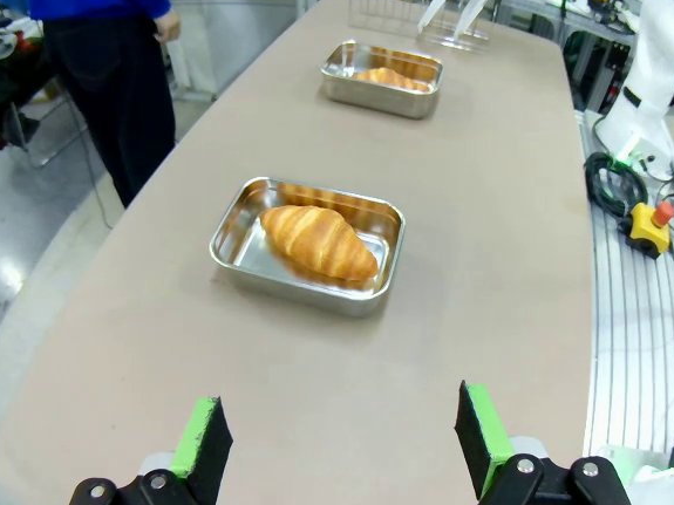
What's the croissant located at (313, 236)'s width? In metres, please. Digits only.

0.068

